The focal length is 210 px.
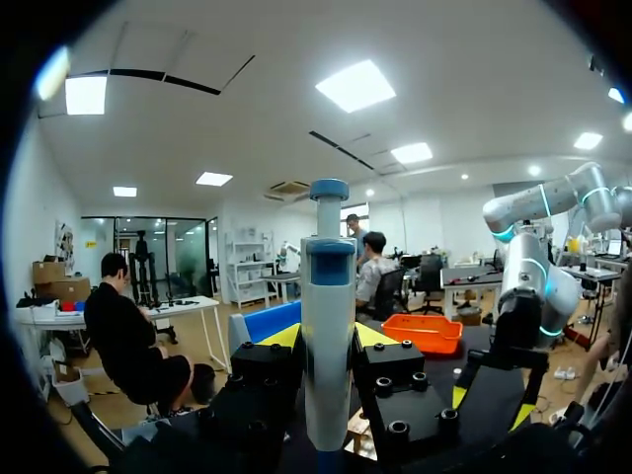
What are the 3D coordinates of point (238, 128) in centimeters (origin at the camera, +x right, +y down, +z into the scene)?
(-104.4, -141.1, 205.9)

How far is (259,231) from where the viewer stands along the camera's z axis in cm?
524.2

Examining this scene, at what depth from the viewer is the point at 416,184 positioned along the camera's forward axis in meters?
4.406

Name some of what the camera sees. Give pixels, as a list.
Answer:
- pipette (328, 326)

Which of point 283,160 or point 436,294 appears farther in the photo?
point 436,294

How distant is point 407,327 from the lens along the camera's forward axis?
2.541ft

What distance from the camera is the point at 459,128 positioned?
208.9cm

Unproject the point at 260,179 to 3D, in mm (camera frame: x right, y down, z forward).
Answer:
(-1280, -1320, 3800)

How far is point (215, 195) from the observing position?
4.302 metres

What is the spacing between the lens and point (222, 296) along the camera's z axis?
4705 millimetres

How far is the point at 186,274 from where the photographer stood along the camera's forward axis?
4877 millimetres

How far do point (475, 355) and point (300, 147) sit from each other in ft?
10.011

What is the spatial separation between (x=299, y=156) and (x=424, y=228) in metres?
3.668

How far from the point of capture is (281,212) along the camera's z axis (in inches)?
230.88

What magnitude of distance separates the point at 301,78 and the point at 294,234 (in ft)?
16.047

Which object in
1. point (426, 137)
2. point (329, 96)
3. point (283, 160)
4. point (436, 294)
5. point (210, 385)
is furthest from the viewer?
point (436, 294)

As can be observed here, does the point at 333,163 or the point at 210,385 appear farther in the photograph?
the point at 333,163

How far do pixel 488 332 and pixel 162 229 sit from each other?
6.297 m
